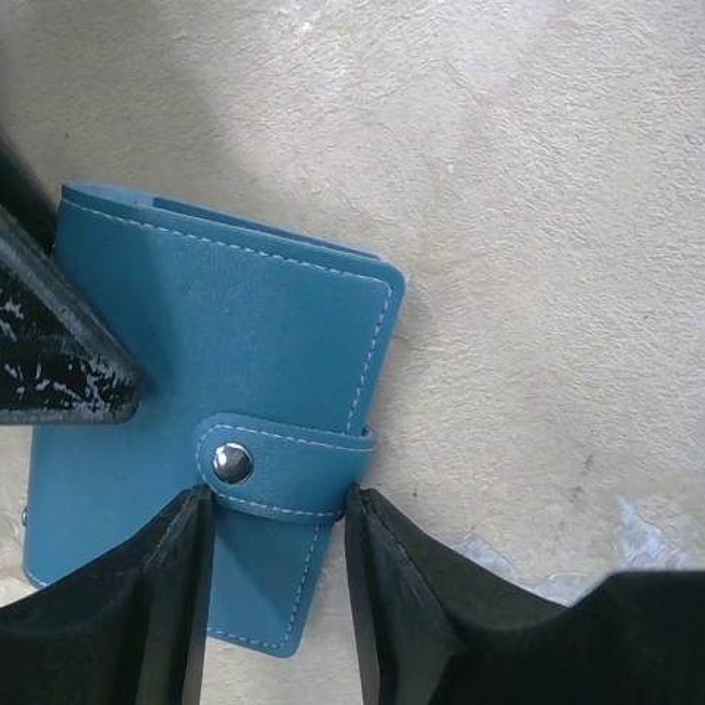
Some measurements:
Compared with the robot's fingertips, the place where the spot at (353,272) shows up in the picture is higher.
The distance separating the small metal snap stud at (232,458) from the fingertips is 0.02 m.
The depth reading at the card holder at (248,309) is 0.14 m.
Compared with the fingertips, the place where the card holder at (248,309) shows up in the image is higher.
